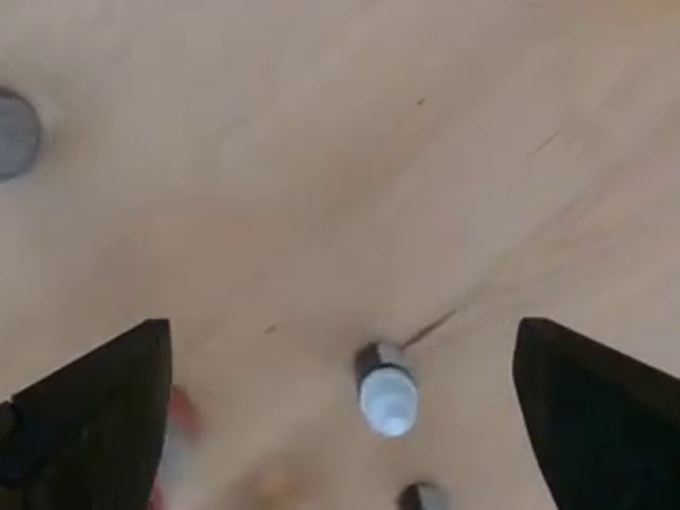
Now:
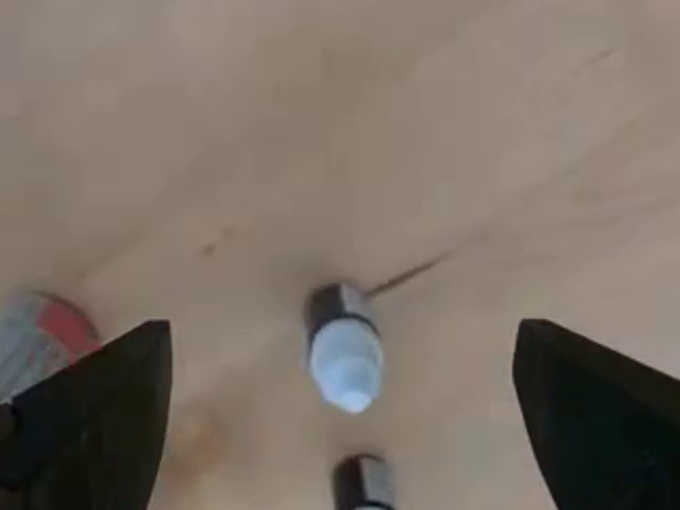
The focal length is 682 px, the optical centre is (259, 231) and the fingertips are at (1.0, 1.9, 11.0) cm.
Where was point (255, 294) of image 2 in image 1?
[312, 360]
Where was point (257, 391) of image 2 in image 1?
[325, 440]
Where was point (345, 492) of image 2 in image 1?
out of view
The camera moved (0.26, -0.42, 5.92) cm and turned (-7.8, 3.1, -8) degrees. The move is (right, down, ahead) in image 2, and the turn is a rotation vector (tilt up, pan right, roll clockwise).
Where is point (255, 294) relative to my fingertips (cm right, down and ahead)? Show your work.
Same point in image 1: (312, 360)
Lens distortion: small
Corrected for the turn = (312, 360) rotated by (7.8, -3.1, 8) degrees = (263, 269)
Parallax in y = 269 − 294 = -25 px
Pixels from centre = 269 − 231 = 38 px
Depth = (focal length × move down − pixels from centre × move ahead) / parallax = (682 × (-0.42) − 38 × 5.92) / (-25) = (-286.44 − 224.96) / (-25) = -511.4 / (-25) = 20.5 cm
Right of the camera = (x − centre x) × depth / focal length = (255 − 259) × 20.5 / 682 = -0.1 cm
Down from the camera = (y − centre y) × depth / focal length = (294 − 231) × 20.5 / 682 = 1.9 cm
From the fingertips = (right, down, depth) − fingertips = (-0.1, 1.9, 20.5) − (1.0, 1.9, 11.0) = (-1.1, 0.0, 9.5) cm
Would closing now pinch that exact spot? no
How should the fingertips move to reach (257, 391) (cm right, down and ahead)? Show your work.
Same point in image 1: (325, 440)
Lens distortion: small
Corrected for the turn = (325, 440) rotated by (7.8, -3.1, 8) degrees = (264, 346)
Parallax in y = 346 − 391 = -45 px
Pixels from centre = 346 − 231 = 115 px
Depth = (focal length × move down − pixels from centre × move ahead) / parallax = (682 × (-0.42) − 115 × 5.92) / (-45) = (-286.44 − 680.8) / (-45) = -967.24 / (-45) = 21.5 cm
Right of the camera = (x − centre x) × depth / focal length = (257 − 259) × 21.5 / 682 = -0.1 cm
Down from the camera = (y − centre y) × depth / focal length = (391 − 231) × 21.5 / 682 = 5.0 cm
From the fingertips = (right, down, depth) − fingertips = (-0.1, 5.0, 21.5) − (1.0, 1.9, 11.0) = (-1.1, 3.1, 10.5) cm
Would closing now pinch that exact spot? no
